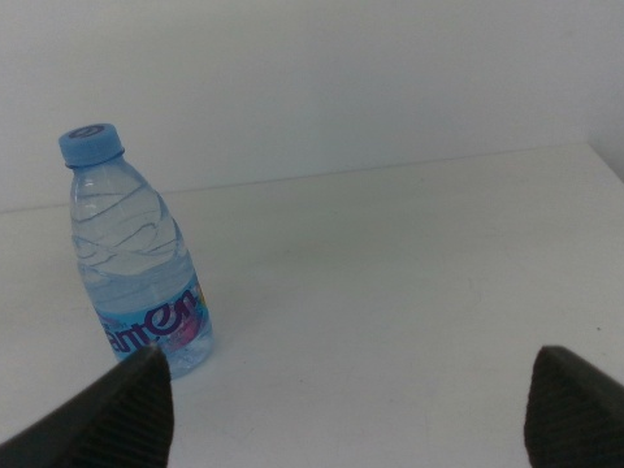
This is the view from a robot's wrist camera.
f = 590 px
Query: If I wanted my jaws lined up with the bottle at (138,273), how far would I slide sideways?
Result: Left: 111 mm
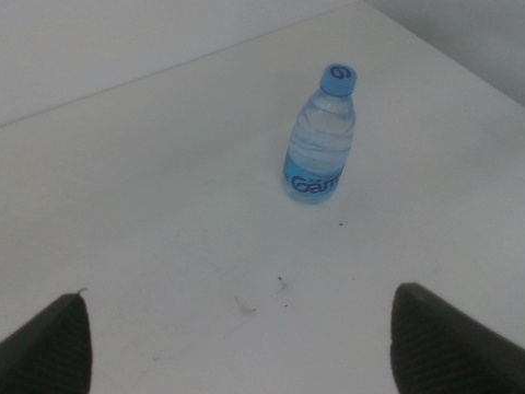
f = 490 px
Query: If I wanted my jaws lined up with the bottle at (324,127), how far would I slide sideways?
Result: Right: 92 mm
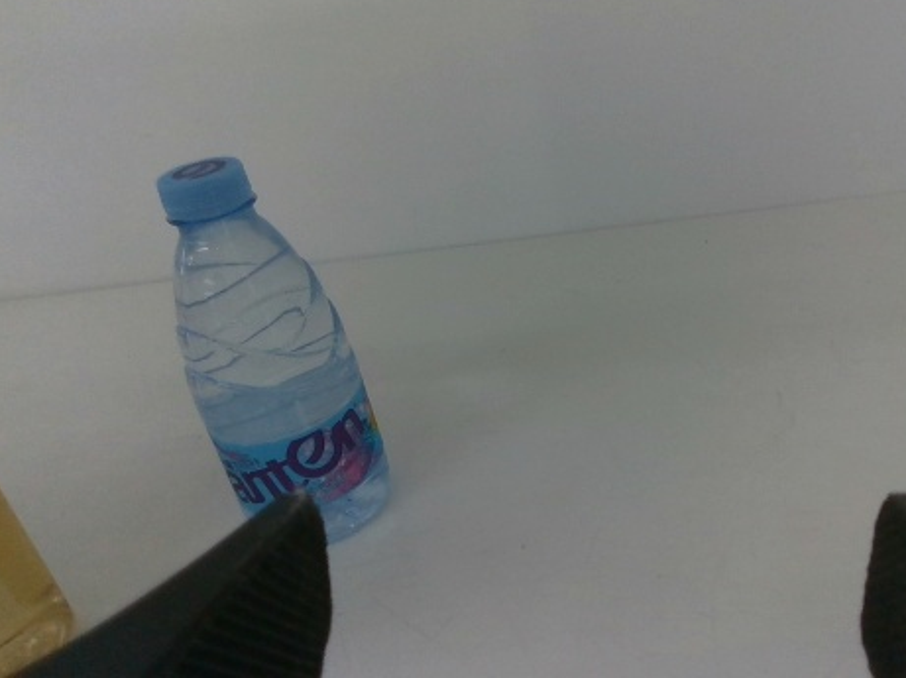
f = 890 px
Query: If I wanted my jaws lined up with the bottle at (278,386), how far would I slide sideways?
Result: Left: 111 mm
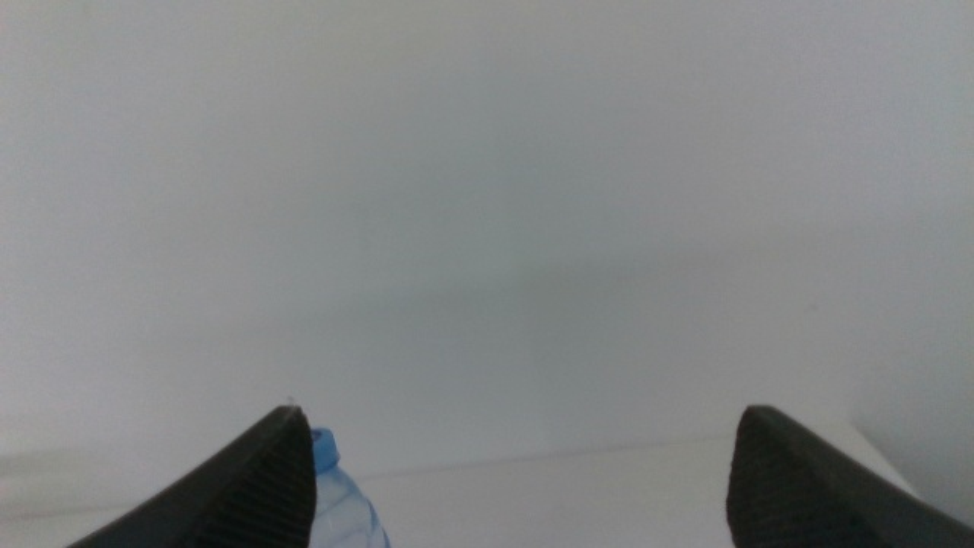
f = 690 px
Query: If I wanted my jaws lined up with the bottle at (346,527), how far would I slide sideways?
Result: Left: 79 mm
